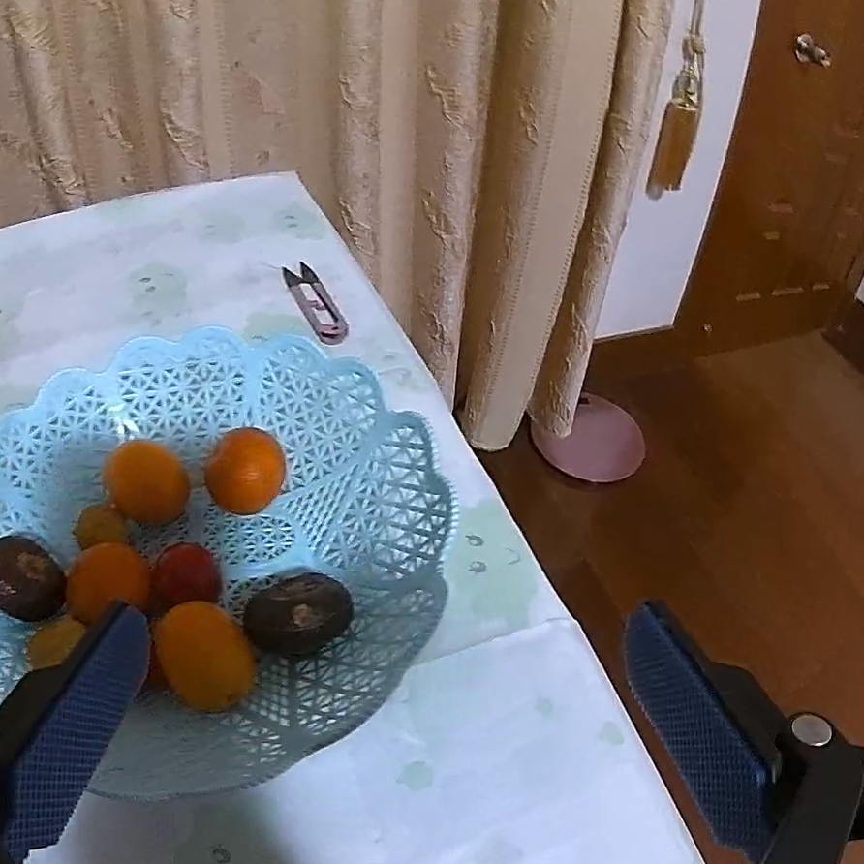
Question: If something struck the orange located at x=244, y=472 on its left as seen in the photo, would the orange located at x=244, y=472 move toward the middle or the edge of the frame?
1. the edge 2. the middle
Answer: 2

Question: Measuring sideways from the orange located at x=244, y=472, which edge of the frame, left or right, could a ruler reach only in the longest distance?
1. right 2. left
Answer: 1

